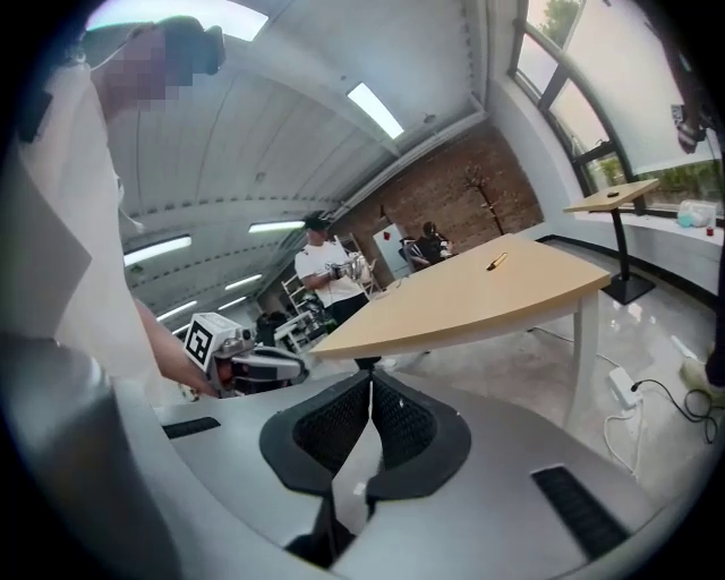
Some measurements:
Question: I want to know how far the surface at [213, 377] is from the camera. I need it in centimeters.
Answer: 18.0 cm

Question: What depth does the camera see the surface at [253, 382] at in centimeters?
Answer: 20.4 cm

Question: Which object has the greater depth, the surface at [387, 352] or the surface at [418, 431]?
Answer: the surface at [387, 352]

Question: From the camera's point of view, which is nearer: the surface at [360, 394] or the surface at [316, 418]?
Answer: the surface at [316, 418]

